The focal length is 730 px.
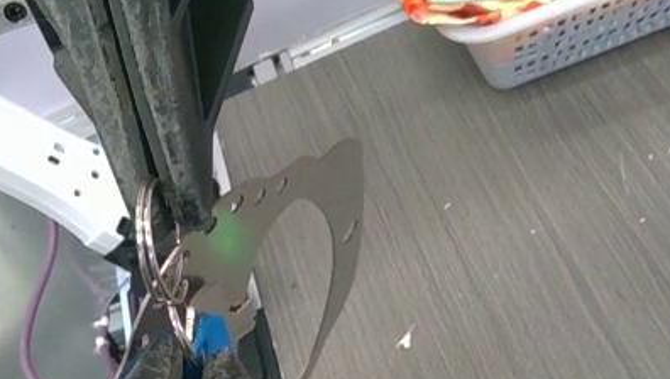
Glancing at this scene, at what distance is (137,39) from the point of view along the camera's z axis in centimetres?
13.1

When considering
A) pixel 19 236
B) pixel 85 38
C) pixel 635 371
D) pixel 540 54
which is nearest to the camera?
pixel 85 38

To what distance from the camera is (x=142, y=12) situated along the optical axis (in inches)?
5.14

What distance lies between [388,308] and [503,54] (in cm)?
21.7

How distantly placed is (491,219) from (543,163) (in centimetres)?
6.3

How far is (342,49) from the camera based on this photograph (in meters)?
0.756

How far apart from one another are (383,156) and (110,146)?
0.541 meters

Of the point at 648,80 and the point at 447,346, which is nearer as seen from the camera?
the point at 447,346

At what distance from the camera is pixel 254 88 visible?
761 mm

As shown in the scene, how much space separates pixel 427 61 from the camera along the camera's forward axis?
28.21 inches

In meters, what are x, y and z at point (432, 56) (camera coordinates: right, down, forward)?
(0.085, -0.120, 0.718)

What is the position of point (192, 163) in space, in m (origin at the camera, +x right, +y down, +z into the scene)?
(-0.027, -0.005, 0.134)

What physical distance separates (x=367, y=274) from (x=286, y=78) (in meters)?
0.249

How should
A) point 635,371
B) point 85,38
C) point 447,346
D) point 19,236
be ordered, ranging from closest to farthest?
1. point 85,38
2. point 635,371
3. point 447,346
4. point 19,236

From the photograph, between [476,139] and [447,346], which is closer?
[447,346]

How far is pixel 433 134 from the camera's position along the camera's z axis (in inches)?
26.24

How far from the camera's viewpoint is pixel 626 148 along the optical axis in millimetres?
612

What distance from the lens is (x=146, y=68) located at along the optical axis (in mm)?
130

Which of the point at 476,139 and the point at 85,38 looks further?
the point at 476,139

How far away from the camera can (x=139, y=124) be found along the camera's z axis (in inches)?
5.26

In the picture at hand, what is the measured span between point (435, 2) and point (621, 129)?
0.594 feet

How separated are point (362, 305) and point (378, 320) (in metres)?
0.019

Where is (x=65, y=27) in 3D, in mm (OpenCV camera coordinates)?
(-49, -30, 131)
